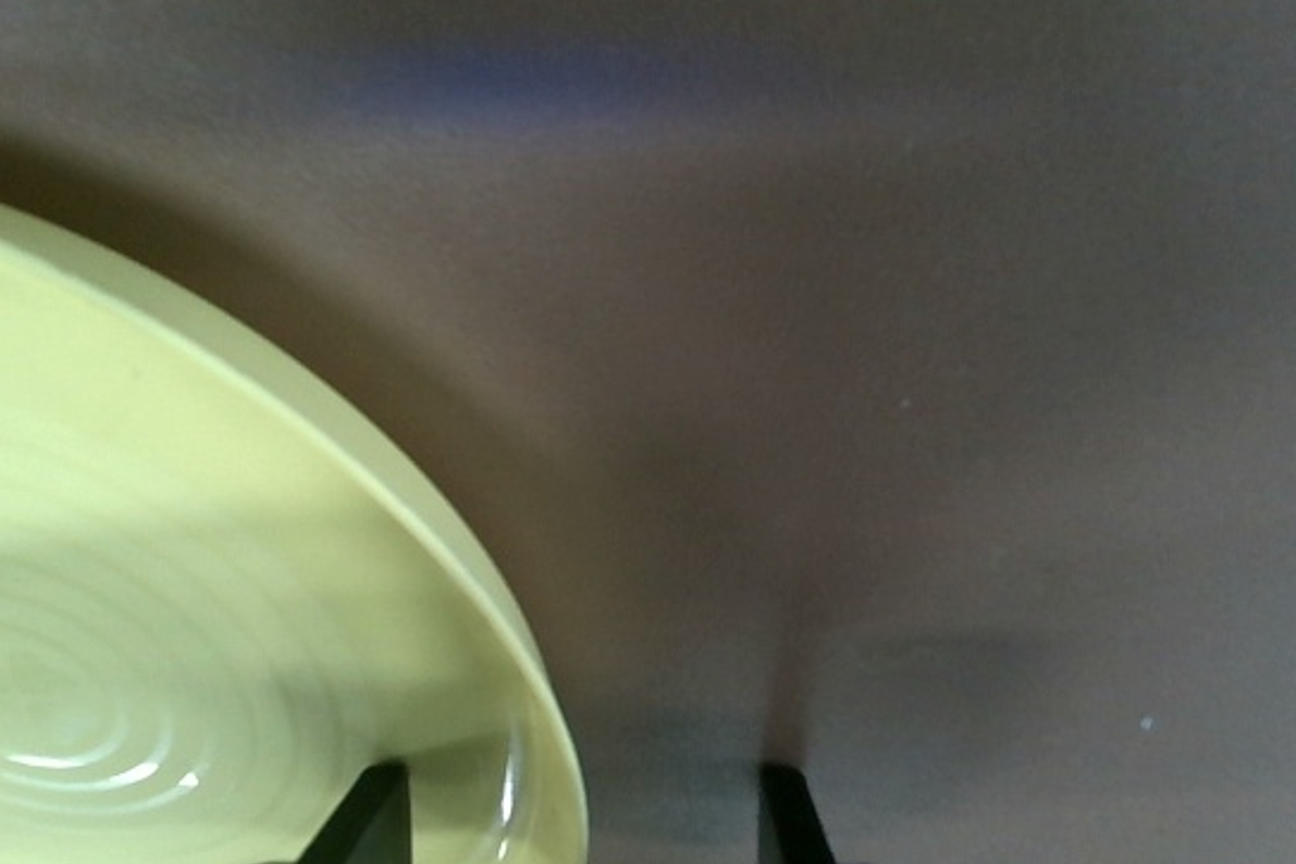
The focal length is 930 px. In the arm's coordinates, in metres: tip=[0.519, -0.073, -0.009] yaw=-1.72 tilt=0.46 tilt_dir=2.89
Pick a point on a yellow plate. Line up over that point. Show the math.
Yellow plate: at (168, 688)
Going straight down, the gripper lands at: (589, 810)
Error right in the image ≈ -0.060 m
Error up in the image ≈ 0.038 m
Image right, in the arm's axes = (cos(yaw), sin(yaw)) = (cos(-1.72), sin(-1.72)) = (-0.149, -0.989)
Image up, in the arm's axes = (-sin(yaw), cos(yaw)) = (0.989, -0.149)
Move = error right · image right + error up · image up = -0.060 · (-0.149, -0.989) + 0.038 · (0.989, -0.149) = (0.047, 0.054) m
New position = tip + move = (0.519, -0.073) + (0.047, 0.054) = (0.566, -0.019) m
Distance to move = √(0.047² + 0.054²) = 0.072 m
Already lined up (within 0.02 m)? 0.072 ≥ 0.02, so no
